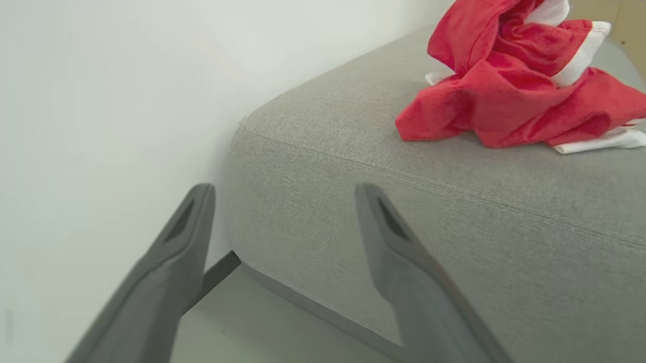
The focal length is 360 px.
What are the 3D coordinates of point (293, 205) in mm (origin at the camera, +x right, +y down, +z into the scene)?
(-34, 28, 422)

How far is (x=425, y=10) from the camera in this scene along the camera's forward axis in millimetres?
1087

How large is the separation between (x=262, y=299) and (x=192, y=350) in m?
0.133

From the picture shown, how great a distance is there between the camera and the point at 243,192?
1.520 ft

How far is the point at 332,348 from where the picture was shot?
1.797ft

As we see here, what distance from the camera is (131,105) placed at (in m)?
0.381

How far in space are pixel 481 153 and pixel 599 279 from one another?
5.27 inches

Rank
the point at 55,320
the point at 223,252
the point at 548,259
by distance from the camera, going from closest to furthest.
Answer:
the point at 548,259
the point at 55,320
the point at 223,252

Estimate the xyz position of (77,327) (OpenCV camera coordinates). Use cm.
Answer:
(-29.7, 18.0, 42.0)

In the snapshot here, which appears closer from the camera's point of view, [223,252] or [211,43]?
[211,43]

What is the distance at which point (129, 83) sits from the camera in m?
0.369

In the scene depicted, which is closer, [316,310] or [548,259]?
[548,259]

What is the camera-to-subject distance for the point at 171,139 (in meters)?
0.444

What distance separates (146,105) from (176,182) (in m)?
0.122

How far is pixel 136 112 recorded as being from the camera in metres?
0.389

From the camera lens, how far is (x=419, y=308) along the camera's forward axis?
0.242 ft

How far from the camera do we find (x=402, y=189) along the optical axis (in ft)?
1.172

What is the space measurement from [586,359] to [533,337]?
41 mm

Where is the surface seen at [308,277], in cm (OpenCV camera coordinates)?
(-1.8, 11.9, 45.6)

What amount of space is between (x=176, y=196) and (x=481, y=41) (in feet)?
1.353

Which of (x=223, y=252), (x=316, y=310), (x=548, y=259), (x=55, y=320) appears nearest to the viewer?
(x=548, y=259)

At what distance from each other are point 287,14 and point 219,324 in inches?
19.98

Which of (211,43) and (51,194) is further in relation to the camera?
(211,43)
